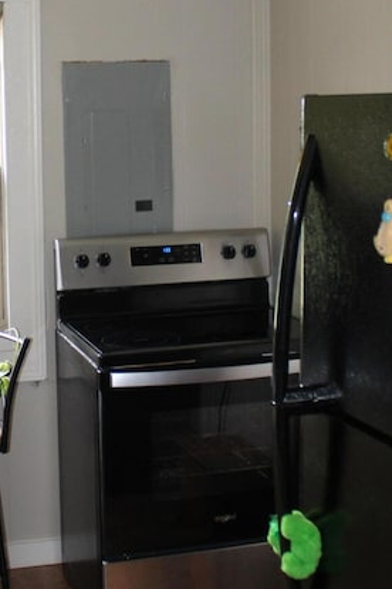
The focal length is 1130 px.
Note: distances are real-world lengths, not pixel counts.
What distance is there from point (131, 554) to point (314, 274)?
5.49 feet

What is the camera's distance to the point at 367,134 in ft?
6.15

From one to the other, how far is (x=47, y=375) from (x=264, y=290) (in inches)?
32.6

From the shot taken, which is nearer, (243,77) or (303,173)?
(303,173)

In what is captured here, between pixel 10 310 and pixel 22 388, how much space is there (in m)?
0.28

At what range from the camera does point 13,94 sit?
3785 millimetres

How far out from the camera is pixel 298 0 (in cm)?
378

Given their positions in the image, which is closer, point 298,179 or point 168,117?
point 298,179

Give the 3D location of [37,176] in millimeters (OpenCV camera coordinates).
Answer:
(-546, -406, 3862)

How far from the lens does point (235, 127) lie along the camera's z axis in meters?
4.08

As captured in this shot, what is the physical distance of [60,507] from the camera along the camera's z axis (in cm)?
403

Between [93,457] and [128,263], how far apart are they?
730 millimetres

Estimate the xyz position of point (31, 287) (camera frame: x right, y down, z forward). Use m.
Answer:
(-0.57, -0.02, 3.91)

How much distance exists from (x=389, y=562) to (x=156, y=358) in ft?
5.25

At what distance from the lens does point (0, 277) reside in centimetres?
394

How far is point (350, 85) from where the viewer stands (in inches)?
137

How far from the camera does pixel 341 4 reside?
350 centimetres

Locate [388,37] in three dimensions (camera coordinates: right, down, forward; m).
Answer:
(0.55, -0.74, 3.26)

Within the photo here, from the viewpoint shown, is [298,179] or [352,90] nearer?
[298,179]

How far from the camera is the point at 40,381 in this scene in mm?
3955

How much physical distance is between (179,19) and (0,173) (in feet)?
2.76
